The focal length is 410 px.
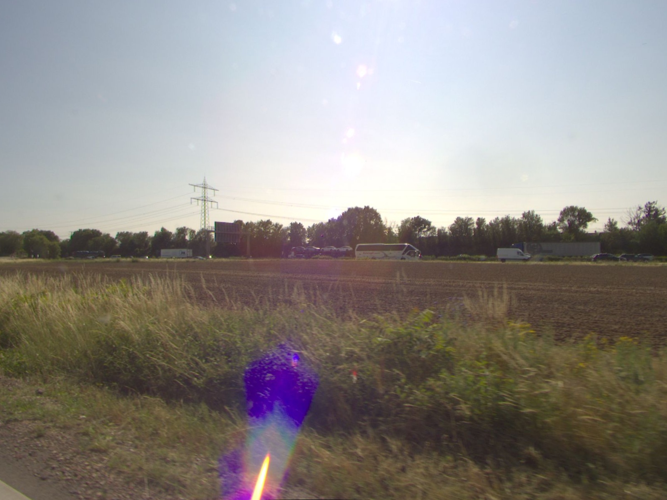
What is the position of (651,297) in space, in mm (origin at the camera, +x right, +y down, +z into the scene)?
(12774, 1855, 17209)

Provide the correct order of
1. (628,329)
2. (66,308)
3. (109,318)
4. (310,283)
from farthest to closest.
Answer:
(310,283) > (628,329) > (66,308) > (109,318)

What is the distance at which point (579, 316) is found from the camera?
37.2 feet

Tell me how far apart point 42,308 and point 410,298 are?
11.6m

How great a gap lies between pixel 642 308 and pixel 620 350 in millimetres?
7411

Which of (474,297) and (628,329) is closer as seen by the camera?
(628,329)

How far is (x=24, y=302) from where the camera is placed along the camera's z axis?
7.76 metres

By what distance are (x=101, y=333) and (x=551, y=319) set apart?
10.1m

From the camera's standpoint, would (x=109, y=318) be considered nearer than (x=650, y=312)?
Yes

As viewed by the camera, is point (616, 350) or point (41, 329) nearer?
point (41, 329)

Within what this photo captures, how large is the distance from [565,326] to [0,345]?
11617 mm

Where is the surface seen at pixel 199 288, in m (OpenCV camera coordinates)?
(-6.07, 1.68, 18.17)

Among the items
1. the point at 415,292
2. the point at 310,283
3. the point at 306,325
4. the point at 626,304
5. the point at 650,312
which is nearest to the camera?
the point at 306,325

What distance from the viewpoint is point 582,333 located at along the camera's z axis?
8.92 metres

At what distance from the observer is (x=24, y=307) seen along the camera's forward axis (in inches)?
303

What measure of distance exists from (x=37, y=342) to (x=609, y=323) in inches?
469

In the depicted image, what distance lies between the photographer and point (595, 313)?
39.5ft

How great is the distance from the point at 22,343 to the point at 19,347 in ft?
1.30

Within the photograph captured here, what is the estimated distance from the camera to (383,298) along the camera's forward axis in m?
15.1

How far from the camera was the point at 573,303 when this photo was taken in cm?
1438

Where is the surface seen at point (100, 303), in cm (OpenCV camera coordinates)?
(-457, 102, 775)

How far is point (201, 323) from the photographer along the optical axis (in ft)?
21.6

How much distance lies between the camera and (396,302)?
13911 mm
